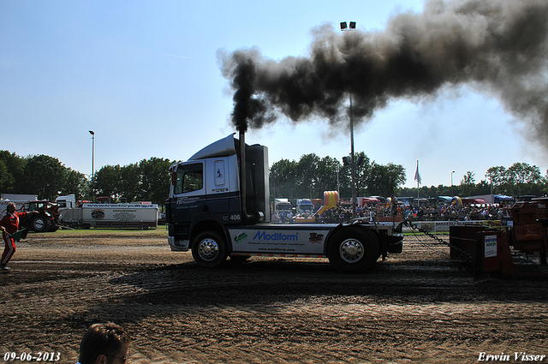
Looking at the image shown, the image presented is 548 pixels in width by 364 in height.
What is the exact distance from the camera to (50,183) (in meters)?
77.9

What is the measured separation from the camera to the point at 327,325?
4.55m

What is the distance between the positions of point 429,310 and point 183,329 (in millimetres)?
3499

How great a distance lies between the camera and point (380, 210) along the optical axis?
30938 millimetres

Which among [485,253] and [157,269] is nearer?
[485,253]

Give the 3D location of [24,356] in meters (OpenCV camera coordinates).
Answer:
(-2.67, 1.87, 3.73)

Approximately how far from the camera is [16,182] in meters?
76.4

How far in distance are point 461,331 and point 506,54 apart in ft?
34.1

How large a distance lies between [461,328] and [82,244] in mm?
16752

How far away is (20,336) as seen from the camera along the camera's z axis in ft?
14.1

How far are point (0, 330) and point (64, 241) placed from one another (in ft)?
52.0

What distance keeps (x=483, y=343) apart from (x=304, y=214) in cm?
3236

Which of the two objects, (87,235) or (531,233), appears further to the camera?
(87,235)

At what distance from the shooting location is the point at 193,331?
4.39 m

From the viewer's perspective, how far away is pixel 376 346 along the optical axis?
12.7 ft

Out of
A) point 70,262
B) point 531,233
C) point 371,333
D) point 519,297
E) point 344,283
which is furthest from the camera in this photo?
point 70,262

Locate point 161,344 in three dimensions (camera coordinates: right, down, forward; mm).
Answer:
(-1297, 1873, 4012)

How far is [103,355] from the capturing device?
178 centimetres

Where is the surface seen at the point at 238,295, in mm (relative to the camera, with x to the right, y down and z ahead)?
(-629, 2015, 6164)

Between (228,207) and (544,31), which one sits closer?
(228,207)

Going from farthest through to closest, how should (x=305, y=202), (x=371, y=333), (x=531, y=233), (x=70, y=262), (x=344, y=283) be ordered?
(x=305, y=202)
(x=70, y=262)
(x=531, y=233)
(x=344, y=283)
(x=371, y=333)

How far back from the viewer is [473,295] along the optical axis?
19.4 ft

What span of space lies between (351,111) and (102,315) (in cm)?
1229
